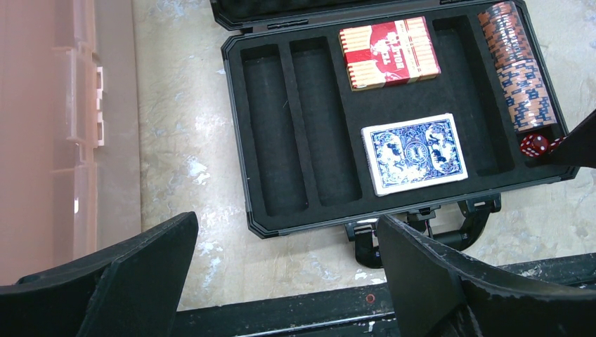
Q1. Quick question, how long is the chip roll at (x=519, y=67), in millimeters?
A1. 68 millimeters

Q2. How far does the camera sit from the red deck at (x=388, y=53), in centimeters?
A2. 30.4 centimeters

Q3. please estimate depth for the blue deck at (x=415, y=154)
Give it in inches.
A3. 11.4 inches

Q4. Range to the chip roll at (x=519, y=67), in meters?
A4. 0.299 meters

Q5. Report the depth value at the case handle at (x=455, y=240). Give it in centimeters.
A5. 31.4 centimeters

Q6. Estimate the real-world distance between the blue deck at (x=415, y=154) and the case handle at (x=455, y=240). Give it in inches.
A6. 4.2 inches

